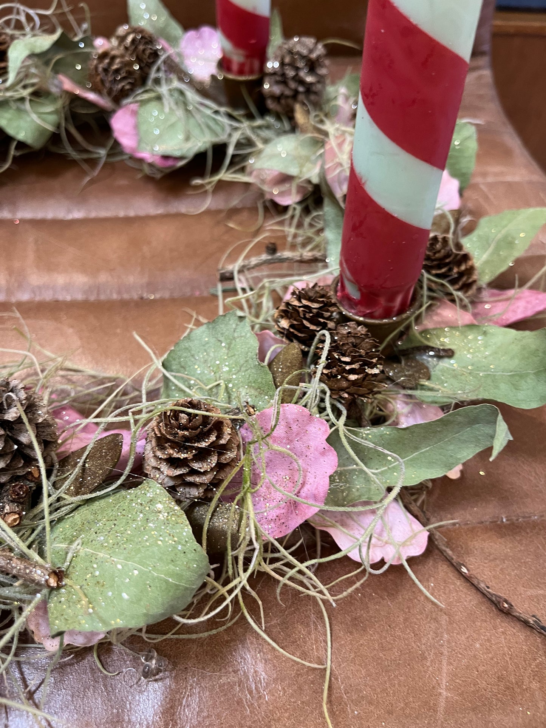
How long is it, the pink petal located at (286, 469), in centimetres?
3.7 centimeters.
Distance from the green leaf located at (413, 451) to the pine cone located at (191, 449), in centimetres?
6.5 centimeters.
I'd like the distance from the camera to the pine cone located at (191, 449). Measure in centimetres.
19.3 centimeters.
Say the depth of the green leaf located at (413, 451). Measure in centimetres.
20.6 centimeters.
Please report the distance between the lens and the pink petal located at (286, 469). Measure in centimetres.
19.9 centimeters.
